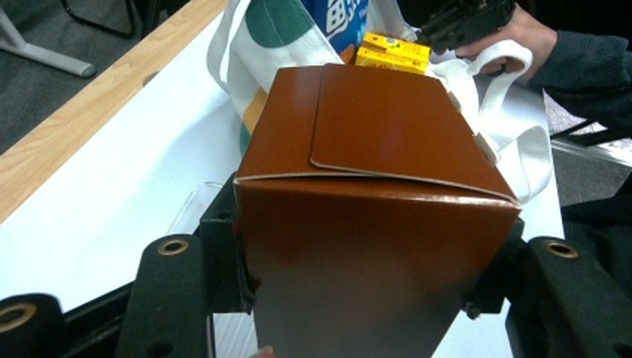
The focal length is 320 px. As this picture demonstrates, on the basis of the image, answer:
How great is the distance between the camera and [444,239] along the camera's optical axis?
6.7cm

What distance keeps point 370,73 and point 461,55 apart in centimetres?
35.6

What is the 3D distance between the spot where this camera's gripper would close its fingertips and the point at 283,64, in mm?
135

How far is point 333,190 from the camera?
0.200ft

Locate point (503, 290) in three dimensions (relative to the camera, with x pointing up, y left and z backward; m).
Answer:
(-0.027, -0.046, -0.079)

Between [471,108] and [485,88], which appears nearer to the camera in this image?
[471,108]

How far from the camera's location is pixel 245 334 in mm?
248

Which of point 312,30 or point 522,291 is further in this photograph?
point 312,30

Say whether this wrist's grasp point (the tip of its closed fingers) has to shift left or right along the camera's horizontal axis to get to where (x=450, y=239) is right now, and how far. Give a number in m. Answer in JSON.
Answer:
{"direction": "right", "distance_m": 0.018}

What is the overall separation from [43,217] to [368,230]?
0.347 m

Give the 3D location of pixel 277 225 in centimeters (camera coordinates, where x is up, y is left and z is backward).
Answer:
(-0.9, 0.8, -6.6)

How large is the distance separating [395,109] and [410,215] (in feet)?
0.110

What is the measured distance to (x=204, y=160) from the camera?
34.4cm

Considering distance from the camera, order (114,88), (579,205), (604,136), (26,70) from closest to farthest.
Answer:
(114,88) → (579,205) → (604,136) → (26,70)

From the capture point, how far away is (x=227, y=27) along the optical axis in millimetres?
263

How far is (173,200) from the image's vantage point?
0.314 metres

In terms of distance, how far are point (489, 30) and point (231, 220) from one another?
16.04 inches

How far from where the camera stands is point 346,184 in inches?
2.45

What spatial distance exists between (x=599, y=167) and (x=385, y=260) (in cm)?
160.0

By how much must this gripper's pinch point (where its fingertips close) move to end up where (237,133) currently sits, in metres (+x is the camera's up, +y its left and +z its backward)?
(0.054, 0.100, -0.258)

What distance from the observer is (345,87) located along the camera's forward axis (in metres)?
0.094

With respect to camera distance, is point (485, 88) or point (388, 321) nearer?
point (388, 321)

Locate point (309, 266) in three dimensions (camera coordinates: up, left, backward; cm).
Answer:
(-2.0, 0.2, -7.3)

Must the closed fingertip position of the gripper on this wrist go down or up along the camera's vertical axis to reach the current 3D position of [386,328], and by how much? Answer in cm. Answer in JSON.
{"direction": "down", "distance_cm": 3.8}

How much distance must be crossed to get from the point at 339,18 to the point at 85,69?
1465mm

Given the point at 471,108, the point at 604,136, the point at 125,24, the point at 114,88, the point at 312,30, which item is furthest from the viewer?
the point at 125,24

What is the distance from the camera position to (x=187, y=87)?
41.1cm
